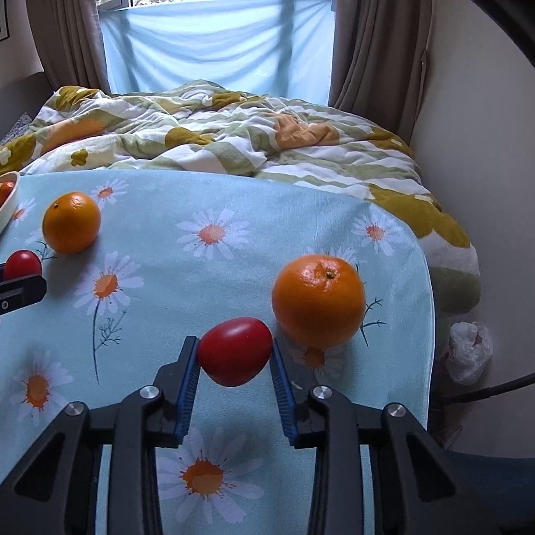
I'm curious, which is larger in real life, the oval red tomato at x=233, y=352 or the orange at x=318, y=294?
the orange

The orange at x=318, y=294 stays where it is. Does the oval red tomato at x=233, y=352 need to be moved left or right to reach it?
right

